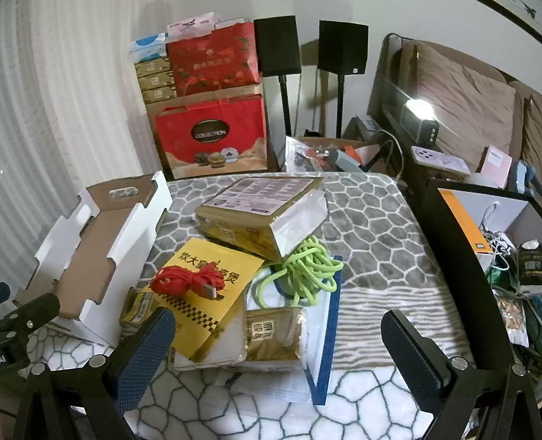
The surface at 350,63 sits seven hundred eighty millimetres from the camera.
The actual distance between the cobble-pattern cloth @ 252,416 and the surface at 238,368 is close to forty-seven millimetres.
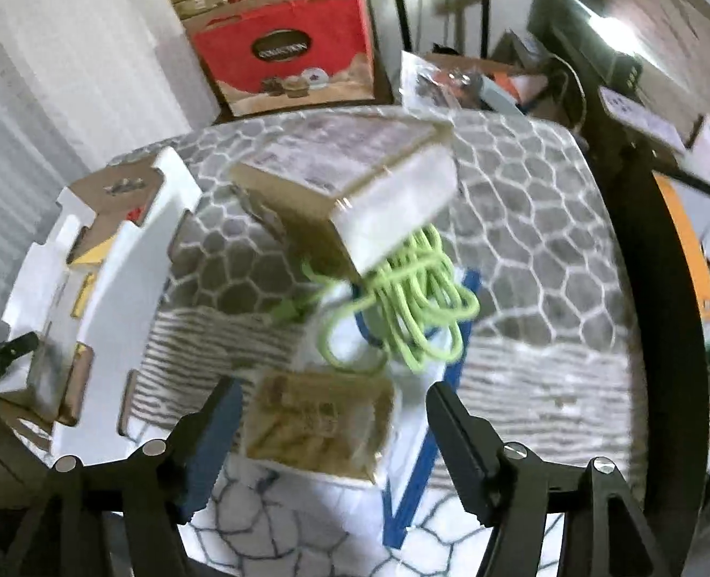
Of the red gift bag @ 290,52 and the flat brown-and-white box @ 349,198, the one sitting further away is the red gift bag.
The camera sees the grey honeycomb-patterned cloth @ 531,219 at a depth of two hundred twenty-three millimetres.
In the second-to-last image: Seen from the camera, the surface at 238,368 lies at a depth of one hundred eighty-nine millimetres.
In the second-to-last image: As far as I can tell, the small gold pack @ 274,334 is one hundred ninety-two millimetres from the camera.
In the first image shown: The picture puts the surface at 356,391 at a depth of one hundred sixty-six millimetres.
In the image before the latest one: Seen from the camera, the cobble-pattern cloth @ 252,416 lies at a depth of one hundred fifty-seven millimetres.
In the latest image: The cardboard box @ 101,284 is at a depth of one hundred sixty-eight millimetres.
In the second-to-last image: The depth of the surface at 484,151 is six hundred eighty-nine millimetres.
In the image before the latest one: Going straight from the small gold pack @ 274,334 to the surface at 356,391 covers ninety millimetres.
